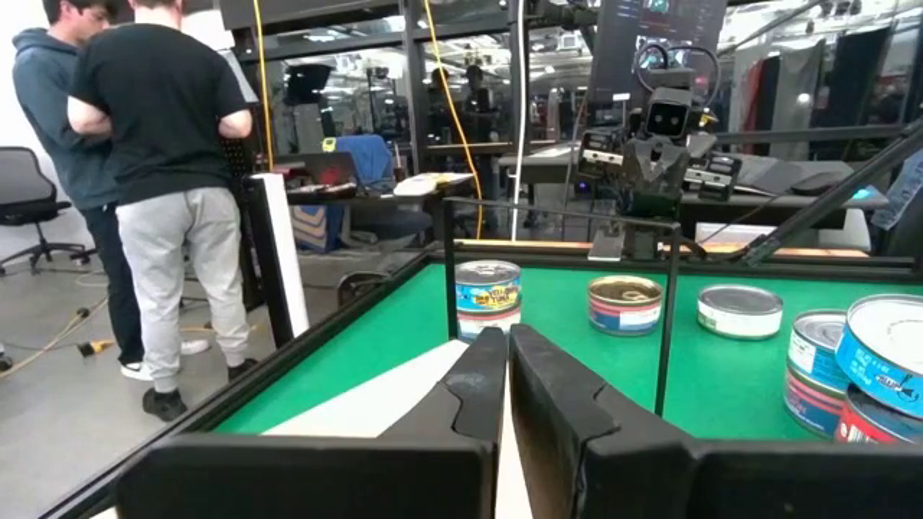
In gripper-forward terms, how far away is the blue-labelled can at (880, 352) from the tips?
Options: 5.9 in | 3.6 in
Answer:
5.9 in
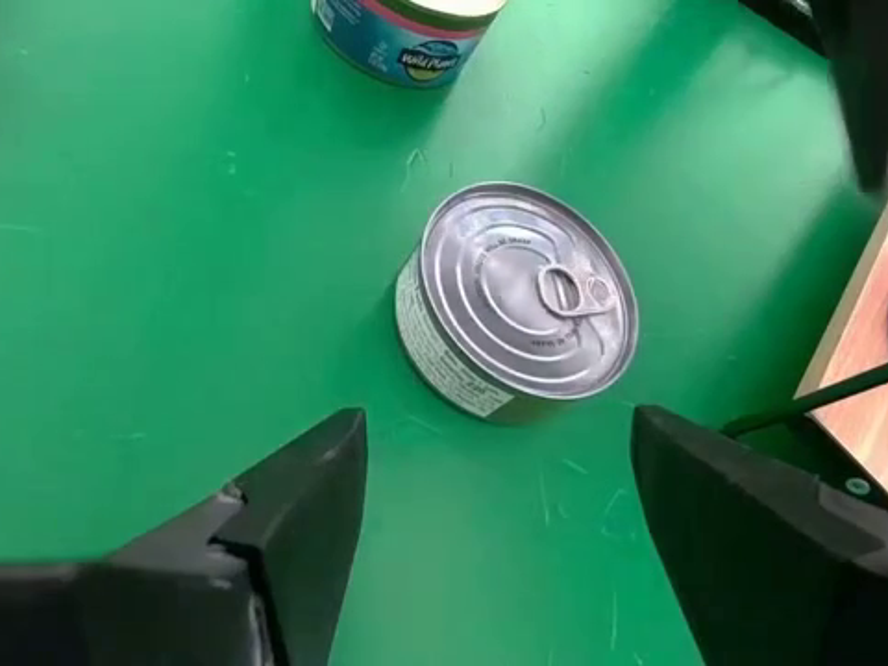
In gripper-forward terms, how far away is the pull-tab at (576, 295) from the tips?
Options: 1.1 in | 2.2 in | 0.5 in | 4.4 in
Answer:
4.4 in
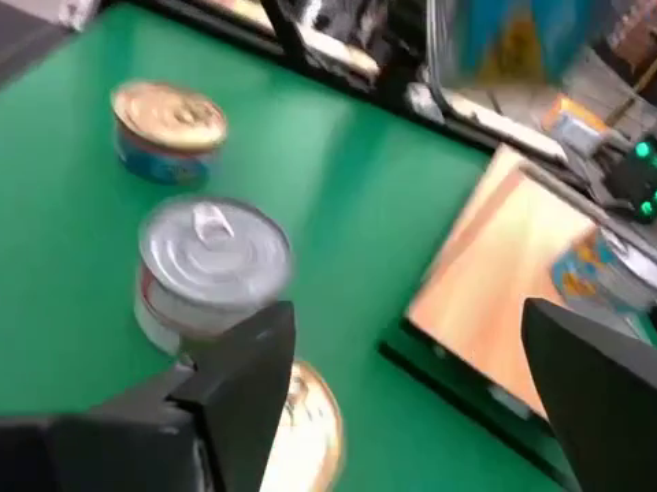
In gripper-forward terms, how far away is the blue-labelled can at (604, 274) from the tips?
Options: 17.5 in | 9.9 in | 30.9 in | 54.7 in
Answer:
9.9 in
